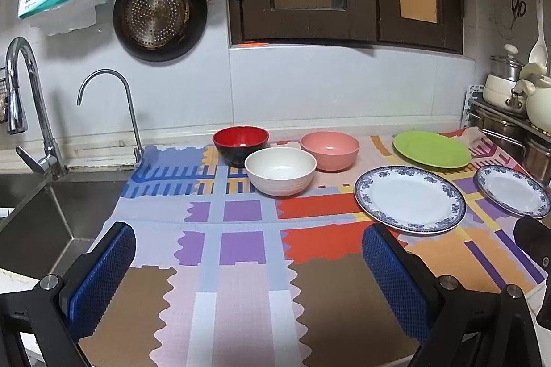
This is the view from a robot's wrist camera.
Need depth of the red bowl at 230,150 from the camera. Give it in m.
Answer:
about 0.537m
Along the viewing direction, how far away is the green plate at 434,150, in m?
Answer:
about 0.590m
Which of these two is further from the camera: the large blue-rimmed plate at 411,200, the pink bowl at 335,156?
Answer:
the pink bowl
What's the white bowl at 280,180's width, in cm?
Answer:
about 12.1cm
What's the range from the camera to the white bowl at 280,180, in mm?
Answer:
about 427mm
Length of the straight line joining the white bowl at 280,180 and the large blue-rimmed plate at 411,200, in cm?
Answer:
about 24.6cm
